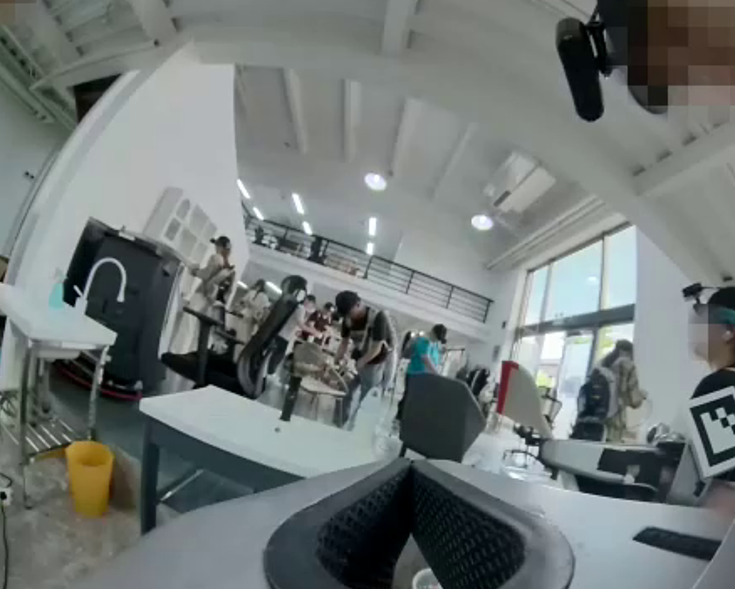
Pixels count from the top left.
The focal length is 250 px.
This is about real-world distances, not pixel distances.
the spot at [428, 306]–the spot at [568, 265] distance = 351 cm.
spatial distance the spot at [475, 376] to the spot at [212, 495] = 595 cm.
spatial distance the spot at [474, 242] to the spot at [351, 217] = 361 cm.
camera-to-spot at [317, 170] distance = 715 cm.
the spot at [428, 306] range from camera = 652 cm.
